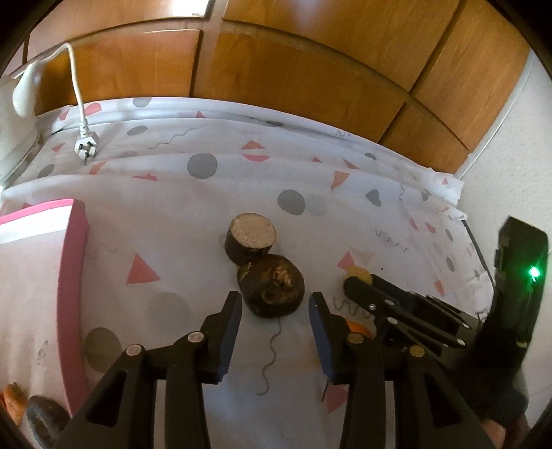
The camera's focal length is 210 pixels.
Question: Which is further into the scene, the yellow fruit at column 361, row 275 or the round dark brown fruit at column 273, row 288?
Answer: The yellow fruit

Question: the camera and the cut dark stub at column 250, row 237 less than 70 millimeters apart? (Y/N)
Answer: N

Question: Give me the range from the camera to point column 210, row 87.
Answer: About 25.1 centimeters

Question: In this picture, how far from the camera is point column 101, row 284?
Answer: About 10.8 centimeters

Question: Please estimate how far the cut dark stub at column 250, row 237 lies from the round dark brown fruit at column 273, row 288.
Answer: About 3.9 centimeters

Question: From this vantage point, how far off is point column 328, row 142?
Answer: About 32.4 centimeters

